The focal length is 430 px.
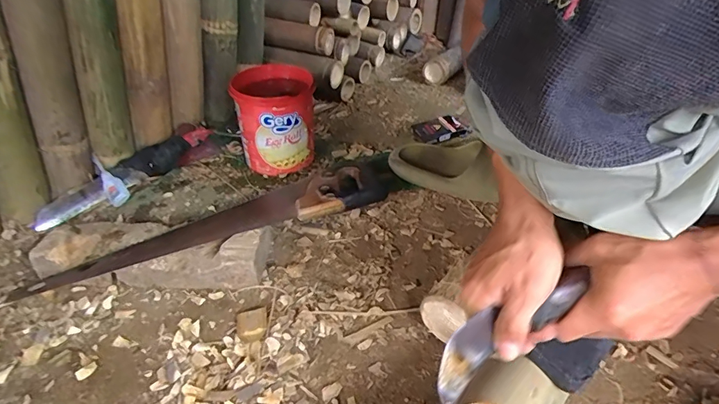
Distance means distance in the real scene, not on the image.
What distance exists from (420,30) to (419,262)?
0.98m

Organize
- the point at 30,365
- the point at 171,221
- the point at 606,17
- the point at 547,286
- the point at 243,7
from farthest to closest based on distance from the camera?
the point at 243,7, the point at 171,221, the point at 30,365, the point at 547,286, the point at 606,17

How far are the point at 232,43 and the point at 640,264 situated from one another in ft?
2.65

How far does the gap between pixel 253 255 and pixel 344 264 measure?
13.2 centimetres

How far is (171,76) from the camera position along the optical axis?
0.81 meters

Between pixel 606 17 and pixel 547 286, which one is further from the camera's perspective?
pixel 547 286

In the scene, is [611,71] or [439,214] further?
[439,214]

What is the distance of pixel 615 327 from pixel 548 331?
1.80 inches

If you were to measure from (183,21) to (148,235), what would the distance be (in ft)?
1.45

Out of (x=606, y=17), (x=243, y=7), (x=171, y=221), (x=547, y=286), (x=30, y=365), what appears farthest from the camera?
(x=243, y=7)

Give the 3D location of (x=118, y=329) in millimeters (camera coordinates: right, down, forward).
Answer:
(-294, 155, 519)

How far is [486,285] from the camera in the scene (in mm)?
323

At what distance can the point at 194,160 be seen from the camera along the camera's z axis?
78.7cm

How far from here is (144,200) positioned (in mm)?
683

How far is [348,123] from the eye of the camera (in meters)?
0.94

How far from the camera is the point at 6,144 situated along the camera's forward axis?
0.60 m

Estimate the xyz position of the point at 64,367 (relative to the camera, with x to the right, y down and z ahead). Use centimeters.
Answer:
(-33.4, 18.8, 48.3)

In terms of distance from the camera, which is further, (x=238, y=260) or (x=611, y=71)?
(x=238, y=260)

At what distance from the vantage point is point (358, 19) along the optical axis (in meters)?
1.15

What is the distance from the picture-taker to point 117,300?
0.55 m

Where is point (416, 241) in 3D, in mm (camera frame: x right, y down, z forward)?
(86, 59, 643)

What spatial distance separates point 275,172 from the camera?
776mm

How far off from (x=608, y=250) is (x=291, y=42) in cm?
80.0
